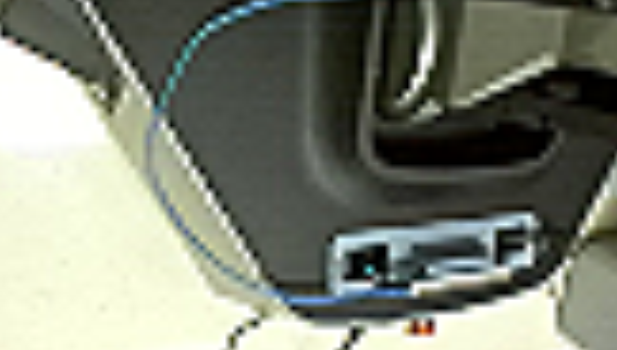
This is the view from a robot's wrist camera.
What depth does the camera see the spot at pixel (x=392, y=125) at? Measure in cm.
59.9 cm.
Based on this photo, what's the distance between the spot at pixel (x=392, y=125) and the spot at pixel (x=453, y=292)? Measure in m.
0.162 m.
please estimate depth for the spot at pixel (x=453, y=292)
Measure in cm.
61.7 cm.
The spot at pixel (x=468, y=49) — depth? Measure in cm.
43.6 cm.
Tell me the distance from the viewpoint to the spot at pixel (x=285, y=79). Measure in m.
0.511 m.
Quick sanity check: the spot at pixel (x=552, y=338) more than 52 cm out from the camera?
Yep.
